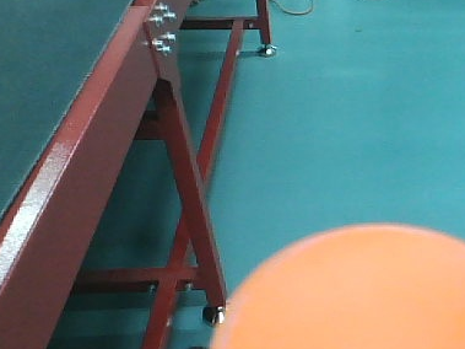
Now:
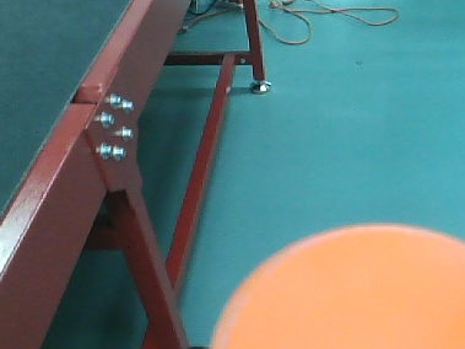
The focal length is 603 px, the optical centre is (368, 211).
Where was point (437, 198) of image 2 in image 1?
[429, 143]
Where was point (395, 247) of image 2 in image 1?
moved
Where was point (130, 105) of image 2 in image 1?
[173, 15]
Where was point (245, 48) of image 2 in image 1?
[254, 14]
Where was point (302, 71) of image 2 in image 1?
[306, 37]
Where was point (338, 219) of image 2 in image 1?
[339, 159]
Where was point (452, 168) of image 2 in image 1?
[442, 119]
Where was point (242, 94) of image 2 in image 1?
[250, 56]
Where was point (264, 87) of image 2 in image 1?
[270, 51]
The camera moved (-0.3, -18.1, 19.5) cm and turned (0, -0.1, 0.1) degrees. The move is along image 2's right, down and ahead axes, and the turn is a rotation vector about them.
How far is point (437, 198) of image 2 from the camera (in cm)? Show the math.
Match in image 1: (429, 143)
Lens distortion: small
Corrected for the turn = (429, 143) rotated by (0, 0.1, -0.1) degrees = (430, 143)
Parallax in y = 143 - 198 = -55 px
Pixels from centre = 143 - 211 = -68 px
Depth = (focal length · move down - pixels from centre · move ahead) / parallax = (603 · (-18.1) - (-68) · 19.5) / (-55) = (-10914.3 - (-1326)) / (-55) = -9588.3 / (-55) = 174.3 cm
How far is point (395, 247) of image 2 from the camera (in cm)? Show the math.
Match in image 1: it moved, so can't triangulate
Depth by eye ≈ 10.0 cm
